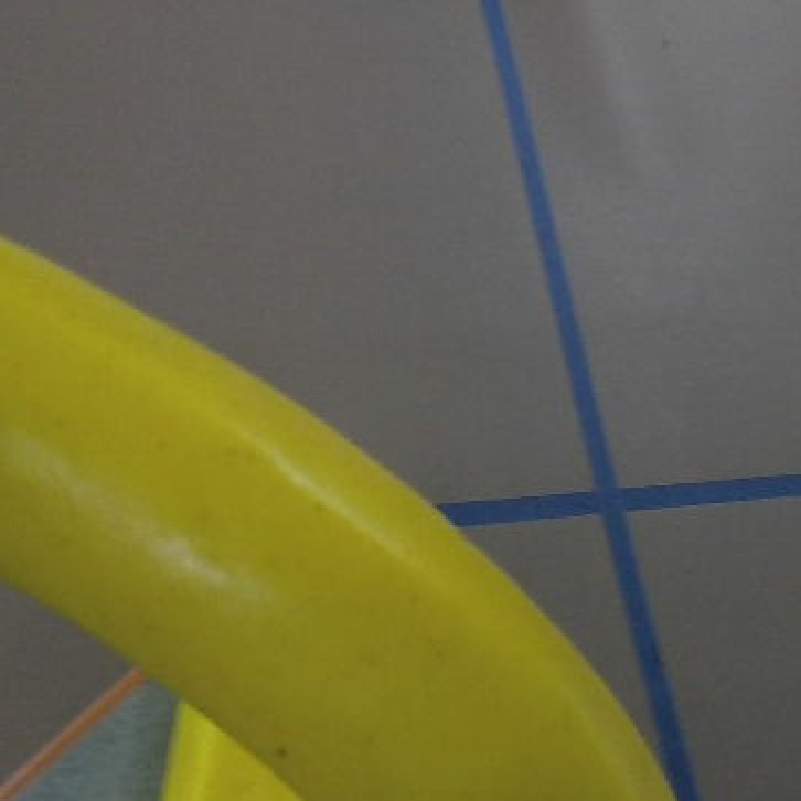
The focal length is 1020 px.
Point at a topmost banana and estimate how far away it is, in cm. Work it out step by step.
Pixel: (62, 440)
Edge pixels: (187, 701), (387, 474)
Size in pixels = √((387 − 187)² + (701 − 474)²) = 303 px
Real size ≈ 3.1 cm
Depth = focal length × real size ÷ size in pixels = 1020 × 3.1 ÷ 303 = 10.4 cm
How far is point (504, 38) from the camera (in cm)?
47.7
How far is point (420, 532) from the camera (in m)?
0.108
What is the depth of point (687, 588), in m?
0.395
